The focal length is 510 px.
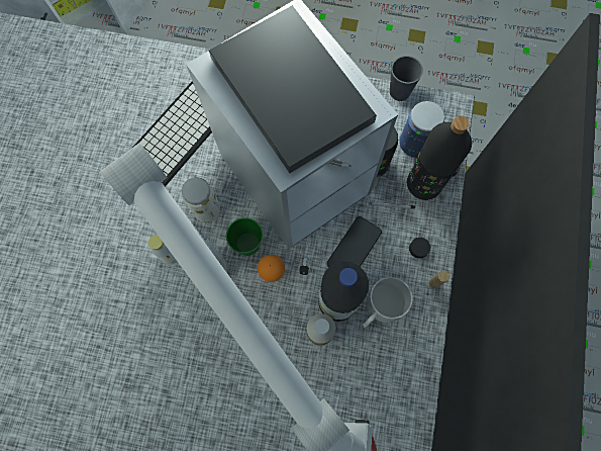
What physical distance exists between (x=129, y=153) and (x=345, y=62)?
0.45 metres

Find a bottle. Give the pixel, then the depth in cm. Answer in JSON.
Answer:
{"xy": [342, 290], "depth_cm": 90.3}

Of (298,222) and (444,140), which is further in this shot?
(298,222)

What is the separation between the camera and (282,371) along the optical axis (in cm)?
66.3

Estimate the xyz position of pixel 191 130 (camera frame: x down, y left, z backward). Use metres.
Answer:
(-0.235, 0.272, -1.281)

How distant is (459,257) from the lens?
1.65m

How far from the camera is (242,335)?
653 millimetres

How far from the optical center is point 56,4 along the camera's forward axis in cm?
215.7

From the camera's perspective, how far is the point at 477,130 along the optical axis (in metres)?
2.06

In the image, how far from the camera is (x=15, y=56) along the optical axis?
53.81 inches

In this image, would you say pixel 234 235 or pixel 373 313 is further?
pixel 234 235

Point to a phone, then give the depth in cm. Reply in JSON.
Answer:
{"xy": [356, 243], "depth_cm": 120.4}

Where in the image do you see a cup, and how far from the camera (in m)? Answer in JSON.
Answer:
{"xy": [244, 236], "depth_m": 1.216}

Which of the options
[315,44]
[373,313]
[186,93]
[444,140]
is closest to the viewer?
[315,44]

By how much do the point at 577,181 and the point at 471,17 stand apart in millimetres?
1555

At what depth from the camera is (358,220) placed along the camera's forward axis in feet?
4.00

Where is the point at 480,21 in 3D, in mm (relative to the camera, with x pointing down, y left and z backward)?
(-880, -778, -2206)

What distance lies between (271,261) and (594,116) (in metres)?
0.70

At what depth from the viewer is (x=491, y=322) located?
1228 mm

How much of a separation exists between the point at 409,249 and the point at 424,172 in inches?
7.61
